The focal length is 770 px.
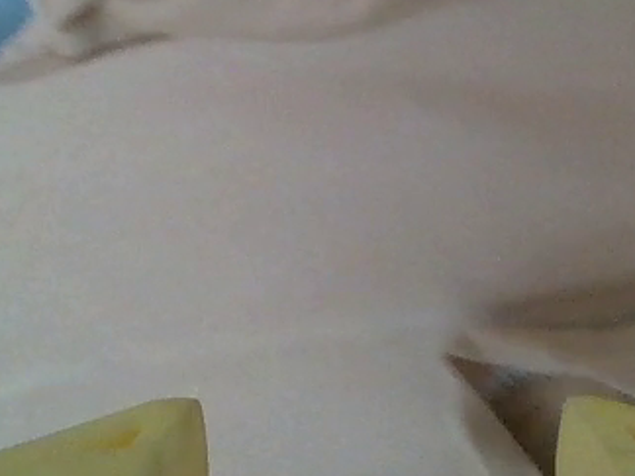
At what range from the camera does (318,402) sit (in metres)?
0.164

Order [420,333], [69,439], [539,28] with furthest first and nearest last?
1. [420,333]
2. [539,28]
3. [69,439]

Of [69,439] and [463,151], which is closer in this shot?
[69,439]

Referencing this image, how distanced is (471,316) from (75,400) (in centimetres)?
11.0

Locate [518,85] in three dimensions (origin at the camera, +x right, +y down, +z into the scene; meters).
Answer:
(0.032, -0.025, 0.120)

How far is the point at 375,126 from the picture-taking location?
0.135 metres

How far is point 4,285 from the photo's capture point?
19.8cm

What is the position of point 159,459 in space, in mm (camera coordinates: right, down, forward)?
(-15, 21, 80)

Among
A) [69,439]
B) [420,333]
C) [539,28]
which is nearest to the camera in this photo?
[69,439]

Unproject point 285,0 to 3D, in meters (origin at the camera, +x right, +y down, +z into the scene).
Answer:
(-0.006, -0.042, 0.134)

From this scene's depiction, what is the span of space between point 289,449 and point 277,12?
9.3 centimetres

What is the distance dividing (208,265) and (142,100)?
0.037m

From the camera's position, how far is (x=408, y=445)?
15.7cm

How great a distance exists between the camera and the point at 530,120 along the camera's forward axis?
0.121 metres

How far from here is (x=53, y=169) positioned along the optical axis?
0.578ft

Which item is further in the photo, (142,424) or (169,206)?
(169,206)

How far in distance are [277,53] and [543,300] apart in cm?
6.5

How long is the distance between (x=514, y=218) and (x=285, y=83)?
0.158 ft

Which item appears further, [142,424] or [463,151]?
[463,151]

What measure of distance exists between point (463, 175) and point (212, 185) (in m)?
0.053

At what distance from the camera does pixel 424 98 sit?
128mm

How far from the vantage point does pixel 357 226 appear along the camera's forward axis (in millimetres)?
144

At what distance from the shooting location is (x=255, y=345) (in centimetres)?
16.6
